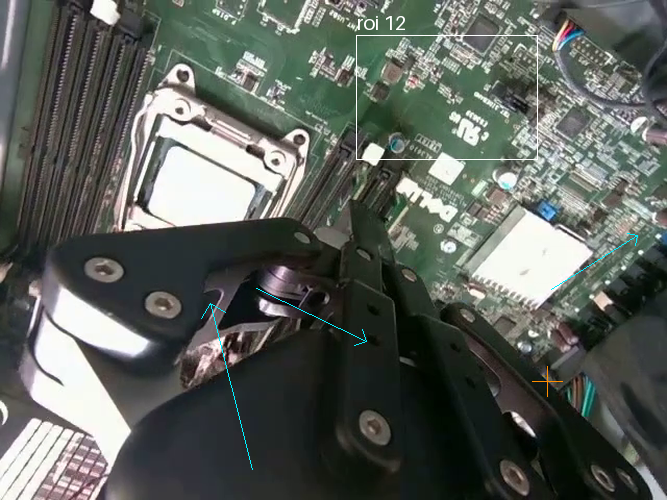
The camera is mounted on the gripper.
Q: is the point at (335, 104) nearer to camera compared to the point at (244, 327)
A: nope
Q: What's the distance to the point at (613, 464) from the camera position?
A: 8.6 cm
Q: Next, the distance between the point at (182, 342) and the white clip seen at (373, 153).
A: 12.4 cm
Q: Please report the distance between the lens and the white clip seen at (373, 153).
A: 17.4 cm
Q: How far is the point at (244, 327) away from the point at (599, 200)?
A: 18.5 cm
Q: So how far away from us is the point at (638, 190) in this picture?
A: 19.7 cm
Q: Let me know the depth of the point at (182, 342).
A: 7.2 cm
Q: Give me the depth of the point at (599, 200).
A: 20.1 cm
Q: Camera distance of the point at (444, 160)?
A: 19.2 cm
